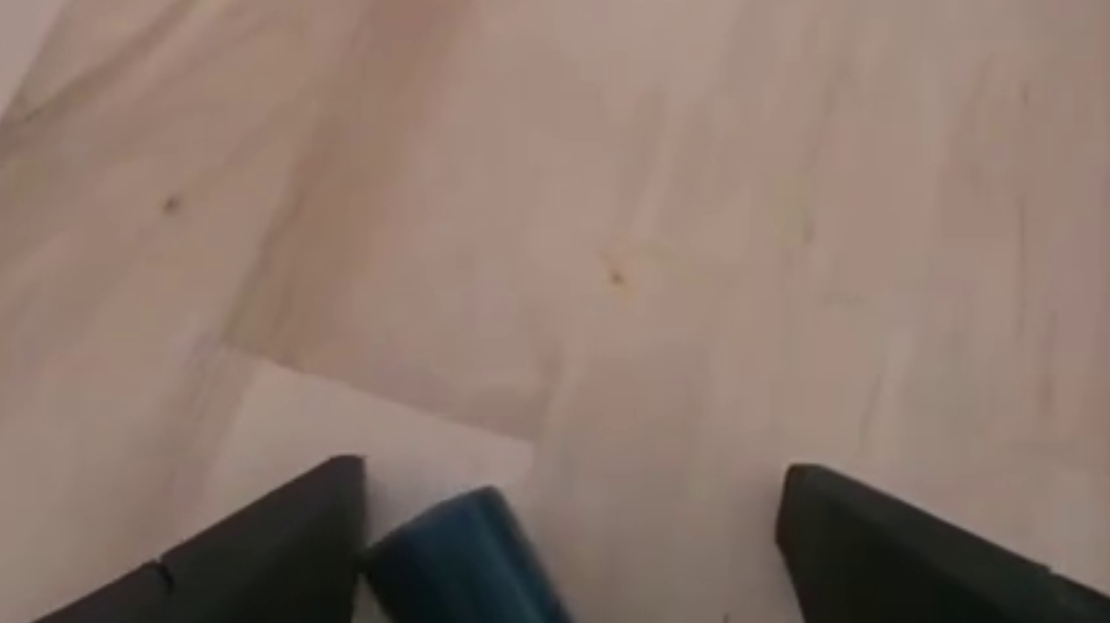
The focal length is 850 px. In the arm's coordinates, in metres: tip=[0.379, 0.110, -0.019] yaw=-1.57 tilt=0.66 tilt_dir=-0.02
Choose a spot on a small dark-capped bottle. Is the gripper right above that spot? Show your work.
Small dark-capped bottle: at (477, 605)
Where the gripper would land: (593, 492)
Offset right in the image ≈ -0.014 m
Offset up in the image ≈ -0.014 m
Image right, in the arm's axes = (cos(yaw), sin(yaw)) = (cos(-1.57), sin(-1.57)) = (0.001, -1.000)
Image up, in the arm's axes = (-sin(yaw), cos(yaw)) = (1.000, 0.001)
Move = offset right × image right + offset up × image up = -0.014 × (0.001, -1.000) + (-0.014) × (1.000, 0.001) = (-0.014, 0.014) m
Target = tip + move = (0.379, 0.110) + (-0.014, 0.014) = (0.365, 0.124) m
Distance to move = √((-0.014)² + 0.014²) = 0.01980 m
Lined up (within 0.02 m)? 0.01980 < 0.02, so yes
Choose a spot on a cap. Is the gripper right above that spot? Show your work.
Cap: at (454, 545)
Where the gripper would land: (593, 492)
Offset right in the image ≈ -0.017 m
Offset up in the image ≈ -0.008 m
Image right, in the arm's axes = (cos(yaw), sin(yaw)) = (cos(-1.57), sin(-1.57)) = (0.001, -1.000)
Image up, in the arm's axes = (-sin(yaw), cos(yaw)) = (1.000, 0.001)
Move = offset right × image right + offset up × image up = -0.017 × (0.001, -1.000) + (-0.008) × (1.000, 0.001) = (-0.008, 0.017) m
Target = tip + move = (0.379, 0.110) + (-0.008, 0.017) = (0.371, 0.127) m
Distance to move = √((-0.008)² + 0.017²) = 0.019 m
Lined up (within 0.02 m)? 0.019 < 0.02, so yes
